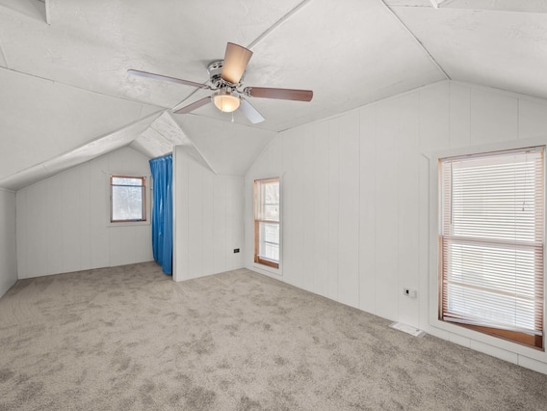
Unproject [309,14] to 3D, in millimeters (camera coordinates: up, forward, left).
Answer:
(1172, 1628, -223)

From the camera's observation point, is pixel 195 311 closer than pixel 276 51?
No

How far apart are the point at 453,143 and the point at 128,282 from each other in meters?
5.03

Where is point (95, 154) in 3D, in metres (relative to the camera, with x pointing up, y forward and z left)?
(0.86, 4.52, 3.02)

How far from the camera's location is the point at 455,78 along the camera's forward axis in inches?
96.9

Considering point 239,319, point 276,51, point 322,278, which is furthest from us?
point 322,278

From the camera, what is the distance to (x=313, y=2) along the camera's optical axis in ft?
4.99

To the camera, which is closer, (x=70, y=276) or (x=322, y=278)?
(x=322, y=278)

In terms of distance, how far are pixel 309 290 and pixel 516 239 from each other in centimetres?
254

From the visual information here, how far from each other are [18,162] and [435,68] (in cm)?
456

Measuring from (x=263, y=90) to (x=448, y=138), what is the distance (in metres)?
1.90

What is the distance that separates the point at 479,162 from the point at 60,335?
4.46m

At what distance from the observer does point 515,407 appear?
1.76m

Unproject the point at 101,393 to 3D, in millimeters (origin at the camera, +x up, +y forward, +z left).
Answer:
(-1339, 1895, 1227)

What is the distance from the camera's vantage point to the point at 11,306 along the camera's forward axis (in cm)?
343

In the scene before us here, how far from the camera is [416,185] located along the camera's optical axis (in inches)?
111

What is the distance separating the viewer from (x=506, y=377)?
2.05 m

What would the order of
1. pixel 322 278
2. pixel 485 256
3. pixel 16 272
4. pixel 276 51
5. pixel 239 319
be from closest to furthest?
pixel 276 51 < pixel 485 256 < pixel 239 319 < pixel 322 278 < pixel 16 272

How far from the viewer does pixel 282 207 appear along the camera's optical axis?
4.43 meters

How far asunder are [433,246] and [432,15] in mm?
2041

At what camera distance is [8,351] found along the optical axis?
94.7 inches

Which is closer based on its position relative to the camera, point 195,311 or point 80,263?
point 195,311

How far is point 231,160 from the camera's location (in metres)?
4.72
